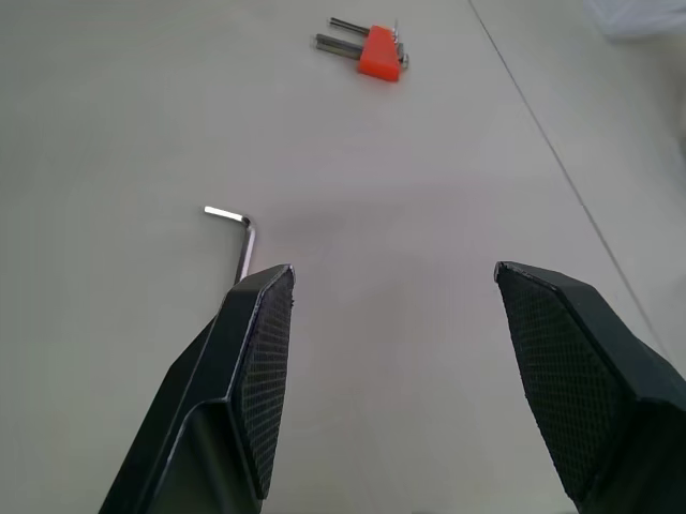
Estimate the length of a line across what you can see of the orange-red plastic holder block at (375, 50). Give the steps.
Real span ≈ 2.7 cm
Endpoints: (363, 47), (398, 57)
Span in the image = √((398 − 363)² + (57 − 47)²) = 36 px
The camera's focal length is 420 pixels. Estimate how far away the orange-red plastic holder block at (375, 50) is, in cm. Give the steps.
Distance = focal length × real span ÷ span in the image = 420 × 2.7 ÷ 36 = 31.5 cm
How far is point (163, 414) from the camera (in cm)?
5.7
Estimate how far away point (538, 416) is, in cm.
7.9
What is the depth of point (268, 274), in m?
0.087
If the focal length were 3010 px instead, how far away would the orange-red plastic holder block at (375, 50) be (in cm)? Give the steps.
Distance = focal length × real span ÷ span in the image = 3010 × 2.7 ÷ 36 = 225.8 cm
